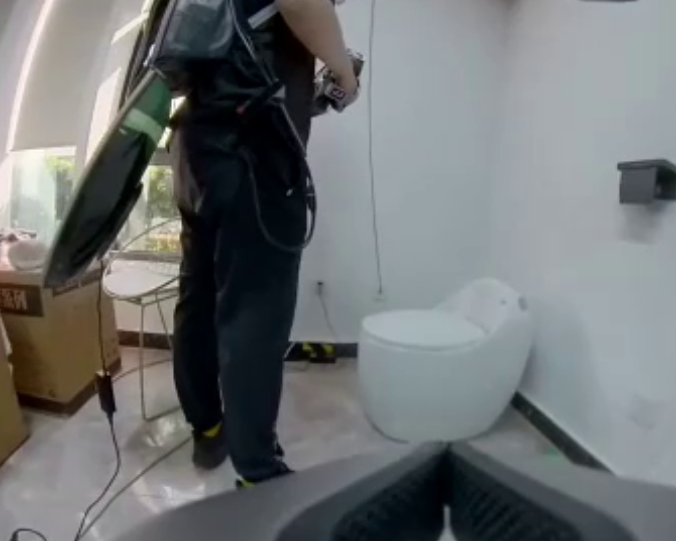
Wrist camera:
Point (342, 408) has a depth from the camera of 128.3 cm.
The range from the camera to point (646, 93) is 61.4 cm.
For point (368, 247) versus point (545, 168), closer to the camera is point (545, 168).
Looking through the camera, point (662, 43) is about 51.7 cm away.
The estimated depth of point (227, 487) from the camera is 82.9 cm.
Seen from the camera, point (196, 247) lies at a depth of 82.8 cm.
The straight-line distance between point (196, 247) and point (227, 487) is 70.3 cm.
